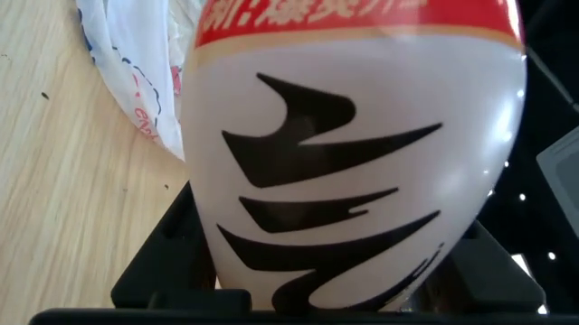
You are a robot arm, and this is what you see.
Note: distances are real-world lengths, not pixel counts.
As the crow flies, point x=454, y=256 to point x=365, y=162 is 4.2 cm.
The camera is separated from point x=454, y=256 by 7.4 cm.
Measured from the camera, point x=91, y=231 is 18.6 cm away.
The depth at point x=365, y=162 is 5.3 cm.
